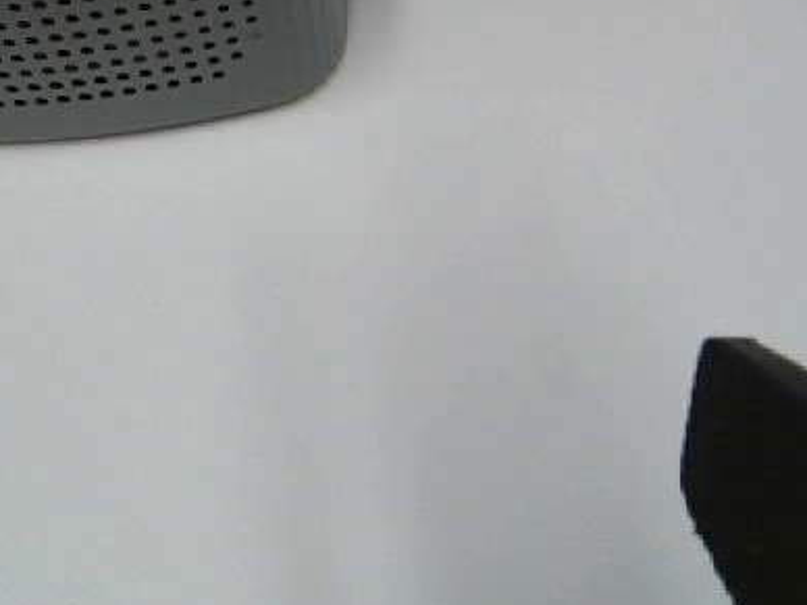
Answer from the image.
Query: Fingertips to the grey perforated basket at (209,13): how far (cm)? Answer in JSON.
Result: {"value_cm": 32.0}
